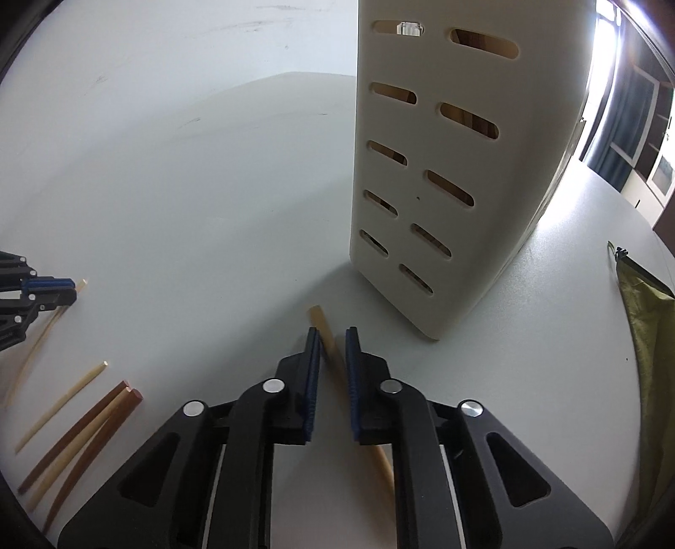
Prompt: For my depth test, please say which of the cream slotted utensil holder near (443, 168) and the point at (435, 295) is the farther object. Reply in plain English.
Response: The point at (435, 295) is further.

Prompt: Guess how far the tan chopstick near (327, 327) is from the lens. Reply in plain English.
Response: Roughly 13.5 cm from the viewpoint.

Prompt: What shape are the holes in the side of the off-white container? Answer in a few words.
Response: long slots with rounded ends

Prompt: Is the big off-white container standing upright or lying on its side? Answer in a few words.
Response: standing upright

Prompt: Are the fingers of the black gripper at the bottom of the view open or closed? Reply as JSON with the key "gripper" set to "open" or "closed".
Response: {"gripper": "open"}

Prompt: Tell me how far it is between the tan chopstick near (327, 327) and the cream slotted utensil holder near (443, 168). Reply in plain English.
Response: Estimated: 9.5 cm.

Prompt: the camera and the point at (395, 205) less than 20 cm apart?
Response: yes

